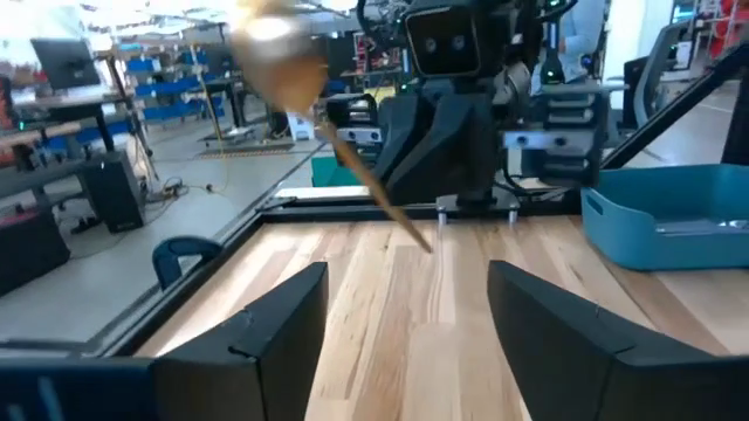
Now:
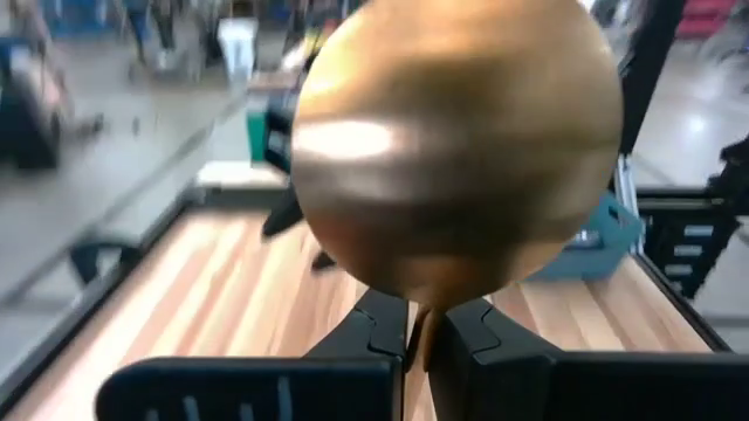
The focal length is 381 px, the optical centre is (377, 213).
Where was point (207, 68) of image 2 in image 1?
[273, 135]
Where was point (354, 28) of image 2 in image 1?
moved
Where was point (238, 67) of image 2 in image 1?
[299, 135]
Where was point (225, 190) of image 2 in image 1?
[301, 202]
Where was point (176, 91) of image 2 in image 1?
[245, 157]
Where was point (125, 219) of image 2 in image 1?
hidden
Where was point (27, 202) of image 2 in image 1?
[115, 256]
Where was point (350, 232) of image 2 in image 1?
moved
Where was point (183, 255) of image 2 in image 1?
[262, 258]
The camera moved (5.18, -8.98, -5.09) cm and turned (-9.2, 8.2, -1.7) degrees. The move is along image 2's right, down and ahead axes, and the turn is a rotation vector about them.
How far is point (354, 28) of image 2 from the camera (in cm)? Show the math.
Match in image 1: it moved, so can't triangulate
Depth by eye ≈ 6.5 cm
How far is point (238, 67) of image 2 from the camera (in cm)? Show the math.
Match in image 1: (299, 135)
Lens distortion: small
With the camera's turn undone = (299, 135) rotated by (9.2, -8.2, 1.7) degrees = (238, 60)
Disparity in y = 60 - 67 = -7 px, too small to triangulate
Depth by eye ≈ 490.0 cm
